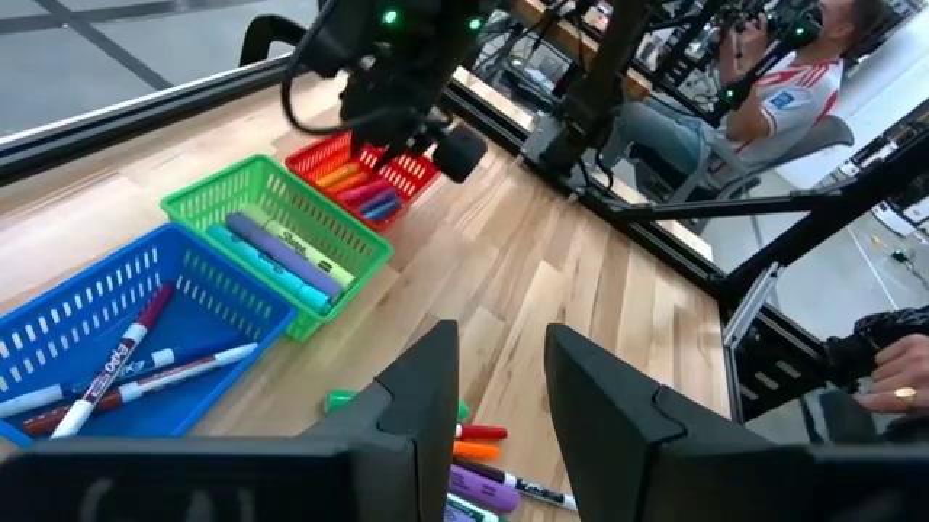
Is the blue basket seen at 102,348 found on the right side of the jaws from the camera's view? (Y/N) N.
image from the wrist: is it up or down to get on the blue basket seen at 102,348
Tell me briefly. Shift down, then it points at the blue basket seen at 102,348.
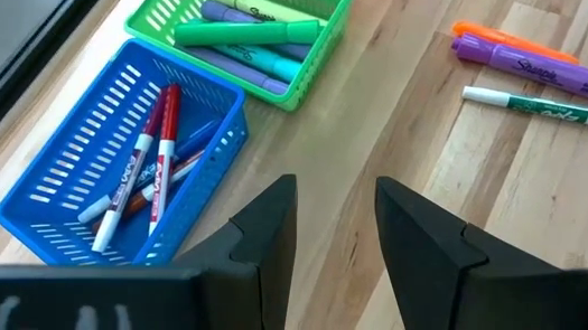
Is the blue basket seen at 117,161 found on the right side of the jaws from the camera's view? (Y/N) N.
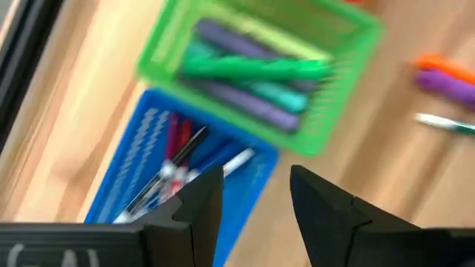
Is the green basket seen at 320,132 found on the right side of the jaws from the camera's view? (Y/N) Y.
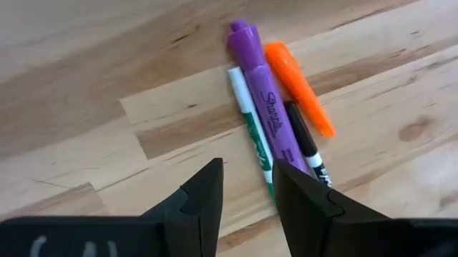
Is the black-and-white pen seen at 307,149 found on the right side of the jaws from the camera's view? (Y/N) Y.
